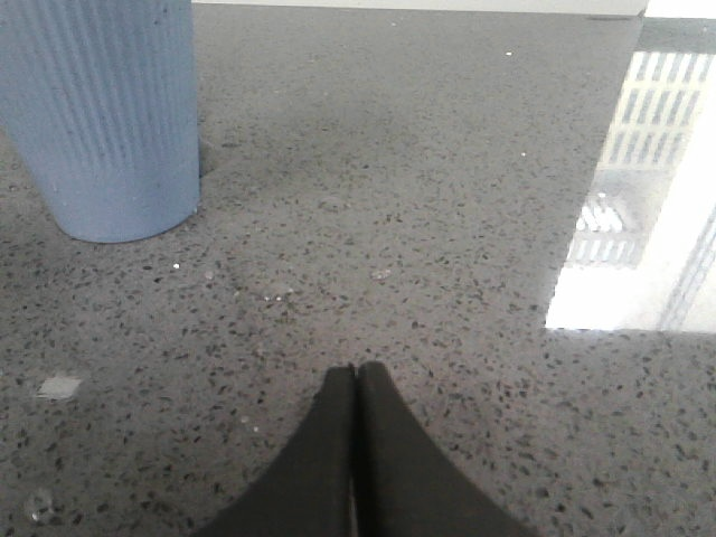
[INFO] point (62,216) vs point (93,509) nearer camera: Point (93,509).
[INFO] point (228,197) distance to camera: 9.4 inches.
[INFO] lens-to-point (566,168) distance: 10.6 inches.
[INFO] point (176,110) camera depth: 7.4 inches.
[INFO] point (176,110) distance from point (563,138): 8.1 inches.
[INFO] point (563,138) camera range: 11.7 inches.
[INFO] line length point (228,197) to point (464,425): 5.6 inches.
